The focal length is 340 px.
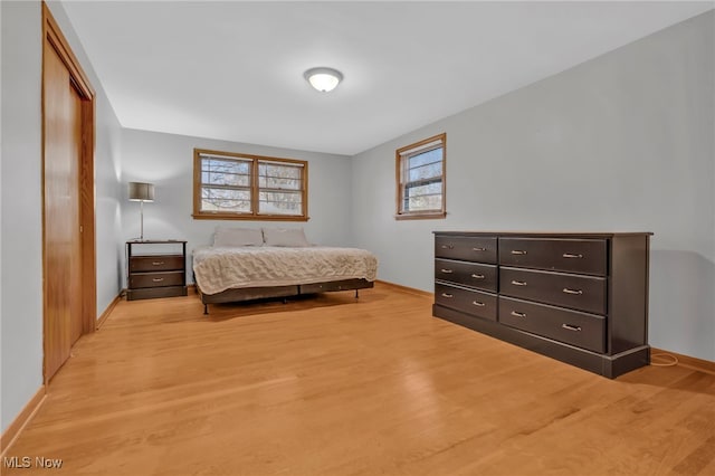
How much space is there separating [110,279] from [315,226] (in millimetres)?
3186

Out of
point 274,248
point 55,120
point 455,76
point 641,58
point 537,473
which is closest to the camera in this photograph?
point 537,473

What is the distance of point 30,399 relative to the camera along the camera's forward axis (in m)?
1.57

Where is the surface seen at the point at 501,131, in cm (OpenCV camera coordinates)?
(152, -113, 359)

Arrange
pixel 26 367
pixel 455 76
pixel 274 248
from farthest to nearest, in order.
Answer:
pixel 274 248, pixel 455 76, pixel 26 367

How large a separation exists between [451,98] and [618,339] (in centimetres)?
270

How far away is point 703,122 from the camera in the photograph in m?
2.21

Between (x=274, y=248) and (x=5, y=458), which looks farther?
(x=274, y=248)

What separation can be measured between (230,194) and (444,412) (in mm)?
4829

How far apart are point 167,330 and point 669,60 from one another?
4.41 metres

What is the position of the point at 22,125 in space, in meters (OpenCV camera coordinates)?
(-1.53, -0.52, 1.56)

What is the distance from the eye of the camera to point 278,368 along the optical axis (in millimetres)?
2178

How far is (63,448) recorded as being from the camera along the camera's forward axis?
134 cm

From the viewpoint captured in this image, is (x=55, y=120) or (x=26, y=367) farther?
(x=55, y=120)

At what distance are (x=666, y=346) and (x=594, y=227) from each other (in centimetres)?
96

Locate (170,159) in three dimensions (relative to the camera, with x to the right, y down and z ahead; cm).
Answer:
(-276, -116, 500)

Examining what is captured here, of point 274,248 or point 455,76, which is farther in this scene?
point 274,248

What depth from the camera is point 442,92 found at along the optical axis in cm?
349

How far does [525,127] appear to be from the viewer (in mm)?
3346

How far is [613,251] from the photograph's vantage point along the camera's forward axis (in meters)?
2.14

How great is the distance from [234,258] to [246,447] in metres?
2.51

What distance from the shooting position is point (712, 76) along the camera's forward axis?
2176 millimetres

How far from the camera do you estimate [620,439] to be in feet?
4.72
